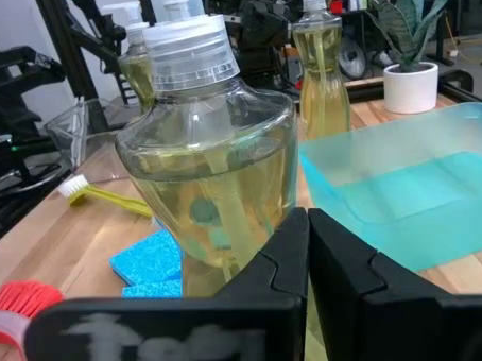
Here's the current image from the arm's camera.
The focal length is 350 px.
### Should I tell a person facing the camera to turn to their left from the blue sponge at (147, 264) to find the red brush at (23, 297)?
No

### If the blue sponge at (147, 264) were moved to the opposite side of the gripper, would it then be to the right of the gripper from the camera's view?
Yes

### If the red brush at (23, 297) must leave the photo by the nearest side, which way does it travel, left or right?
Left

